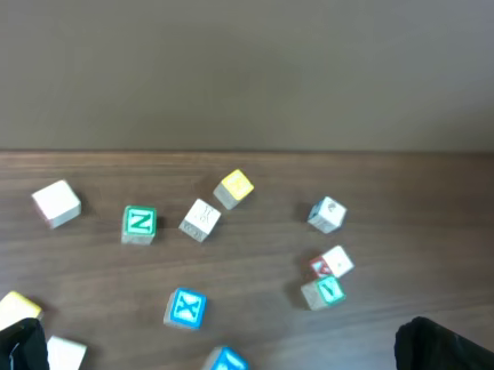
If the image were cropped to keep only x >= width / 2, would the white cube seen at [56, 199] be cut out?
Yes.
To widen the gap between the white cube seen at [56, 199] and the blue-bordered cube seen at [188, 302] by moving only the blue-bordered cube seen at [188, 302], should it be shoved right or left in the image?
Right.
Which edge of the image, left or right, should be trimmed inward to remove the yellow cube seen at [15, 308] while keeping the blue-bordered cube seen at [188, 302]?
Left.
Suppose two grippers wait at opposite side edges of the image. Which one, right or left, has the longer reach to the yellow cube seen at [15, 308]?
Right.
